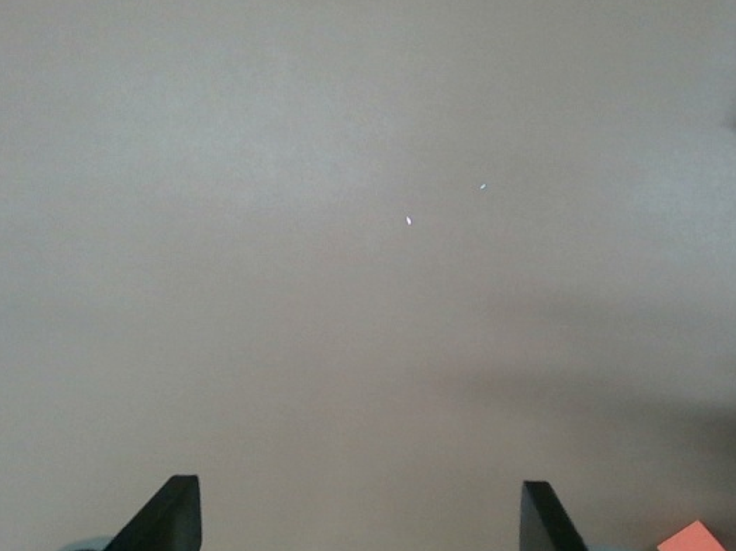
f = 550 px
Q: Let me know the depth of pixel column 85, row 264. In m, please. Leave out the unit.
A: 0.66
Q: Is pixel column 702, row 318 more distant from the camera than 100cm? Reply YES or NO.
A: NO.
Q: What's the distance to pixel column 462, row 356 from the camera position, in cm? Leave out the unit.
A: 63
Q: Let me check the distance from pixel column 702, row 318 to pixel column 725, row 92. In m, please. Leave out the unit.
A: 0.25
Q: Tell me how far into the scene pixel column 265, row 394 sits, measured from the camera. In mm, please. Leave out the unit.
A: 655
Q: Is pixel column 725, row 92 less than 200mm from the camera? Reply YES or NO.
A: NO.
